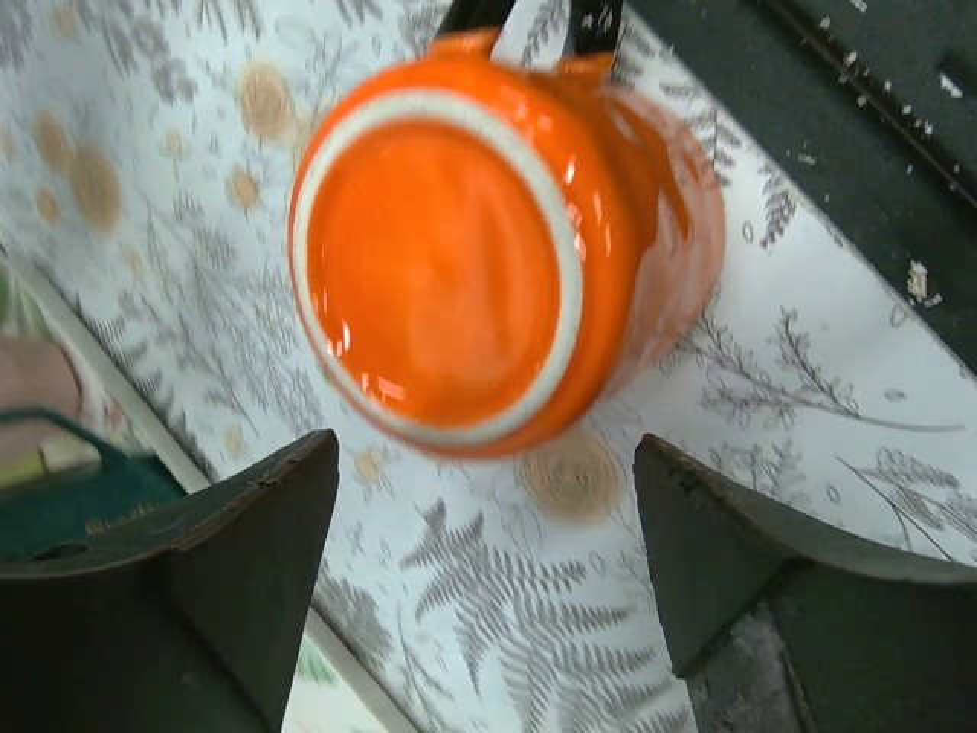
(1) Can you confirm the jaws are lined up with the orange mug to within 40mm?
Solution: No.
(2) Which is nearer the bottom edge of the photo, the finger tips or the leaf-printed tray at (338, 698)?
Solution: The leaf-printed tray at (338, 698).
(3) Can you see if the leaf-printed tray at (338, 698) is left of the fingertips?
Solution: Yes.
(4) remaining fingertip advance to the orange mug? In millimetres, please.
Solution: 6mm.
